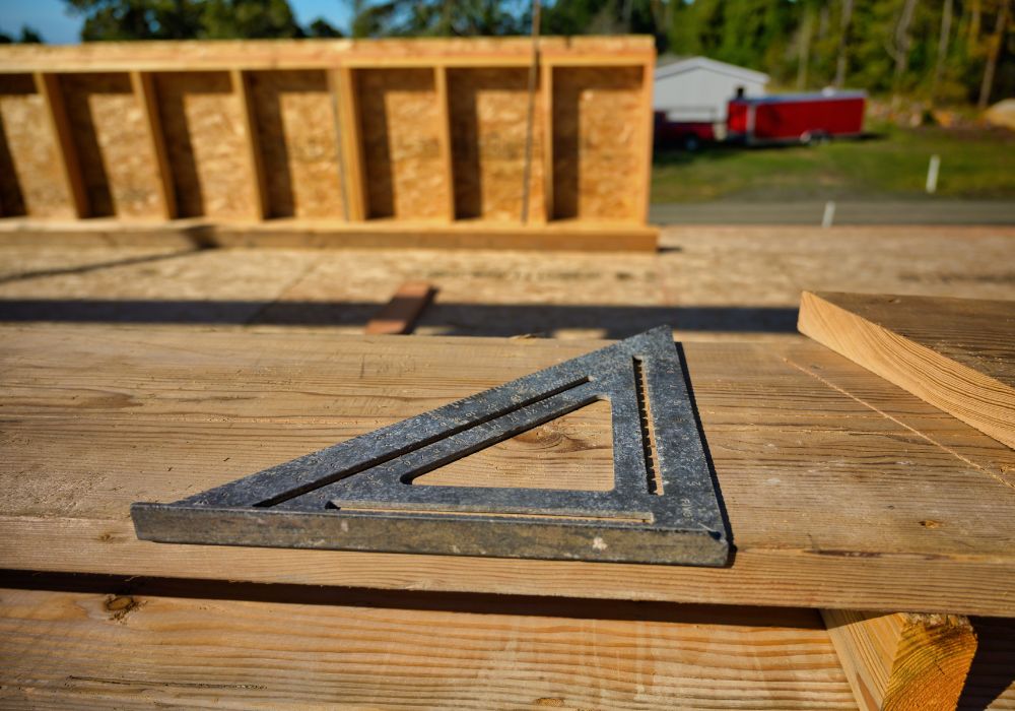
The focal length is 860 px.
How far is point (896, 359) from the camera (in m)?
0.297
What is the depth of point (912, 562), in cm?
25.1
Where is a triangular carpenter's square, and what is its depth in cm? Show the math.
Position in the image: (488, 517)
Edges: (135, 525), (703, 452)
Size in pixels = √((703 − 135)² + (525 − 452)²) = 573 px
True size ≈ 17.5 cm
Depth = focal length × true size ÷ size in pixels = 860 × 17.5 ÷ 573 = 26.3 cm
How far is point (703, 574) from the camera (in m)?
0.256
